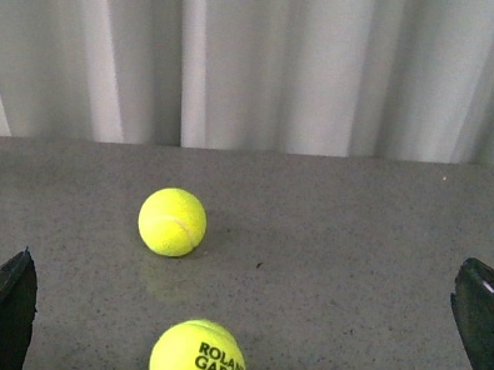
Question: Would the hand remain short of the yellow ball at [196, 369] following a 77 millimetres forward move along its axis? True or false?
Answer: True.

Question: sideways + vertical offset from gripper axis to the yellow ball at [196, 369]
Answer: Left: 7 millimetres / down: 216 millimetres.

